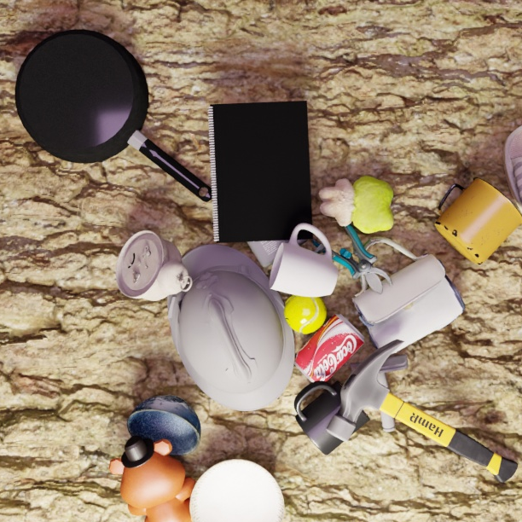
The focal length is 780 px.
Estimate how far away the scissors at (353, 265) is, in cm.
120.7
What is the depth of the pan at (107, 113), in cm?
120.9
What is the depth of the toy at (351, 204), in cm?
121.0
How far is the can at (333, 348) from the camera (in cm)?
120.7
